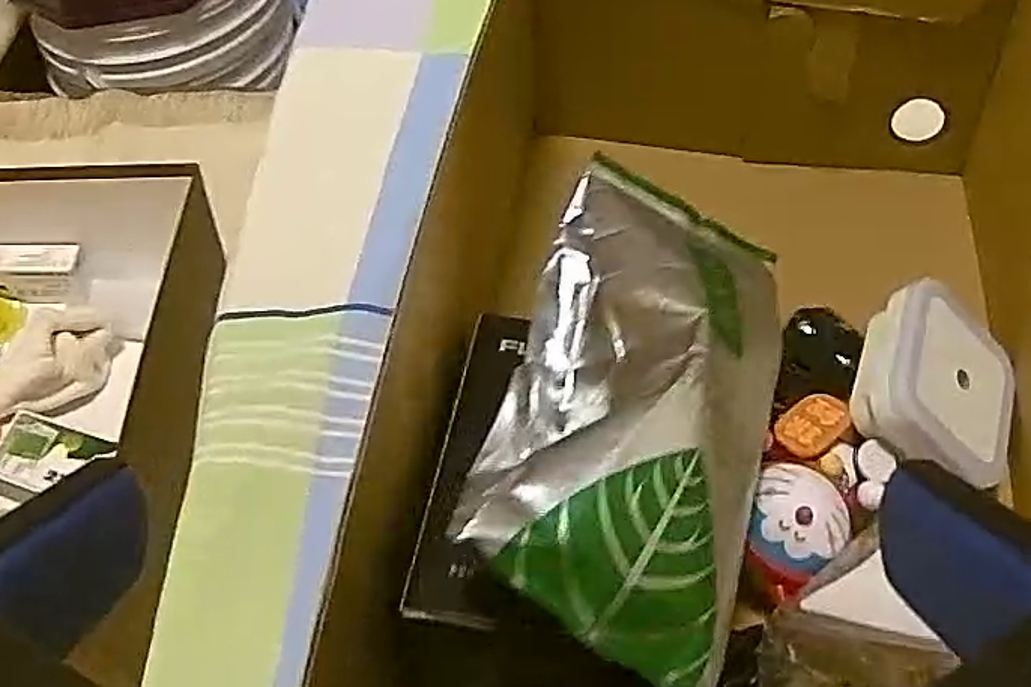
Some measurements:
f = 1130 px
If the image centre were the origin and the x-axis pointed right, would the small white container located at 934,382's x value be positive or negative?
Positive.
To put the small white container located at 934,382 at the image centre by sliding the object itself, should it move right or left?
Left.
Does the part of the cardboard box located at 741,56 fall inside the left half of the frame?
No.
